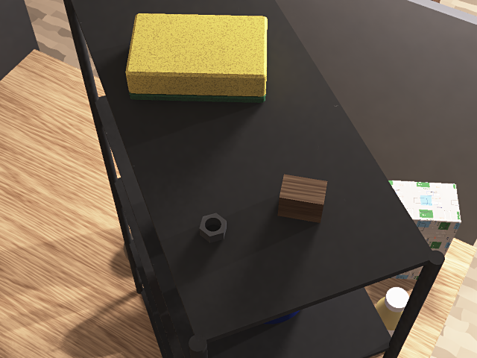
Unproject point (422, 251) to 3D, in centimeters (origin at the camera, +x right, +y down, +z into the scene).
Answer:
(11.9, 4.7, 45.3)

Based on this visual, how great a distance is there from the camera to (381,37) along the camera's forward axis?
128.0 cm

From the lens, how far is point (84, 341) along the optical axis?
1026mm

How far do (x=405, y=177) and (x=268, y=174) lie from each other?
109.4 centimetres

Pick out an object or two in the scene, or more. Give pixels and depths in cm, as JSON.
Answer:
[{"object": "sponge", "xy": [197, 58], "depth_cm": 51.5}, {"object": "nut", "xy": [210, 221], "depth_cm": 46.1}]

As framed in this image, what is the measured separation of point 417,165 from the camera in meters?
1.48

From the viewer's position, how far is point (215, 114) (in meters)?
0.52

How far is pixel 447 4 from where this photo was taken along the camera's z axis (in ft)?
8.06

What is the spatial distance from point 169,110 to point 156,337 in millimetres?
579

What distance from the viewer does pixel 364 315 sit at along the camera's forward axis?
0.58m

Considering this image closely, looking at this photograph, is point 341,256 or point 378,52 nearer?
point 341,256

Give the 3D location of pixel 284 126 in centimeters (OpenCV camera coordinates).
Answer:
(3.4, -3.9, 51.5)

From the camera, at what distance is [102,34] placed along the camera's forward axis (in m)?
0.57

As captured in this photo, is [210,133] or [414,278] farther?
[414,278]

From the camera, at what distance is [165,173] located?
1.605 ft

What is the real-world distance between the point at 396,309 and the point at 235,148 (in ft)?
1.64

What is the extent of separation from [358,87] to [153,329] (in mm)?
661

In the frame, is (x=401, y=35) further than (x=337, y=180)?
Yes
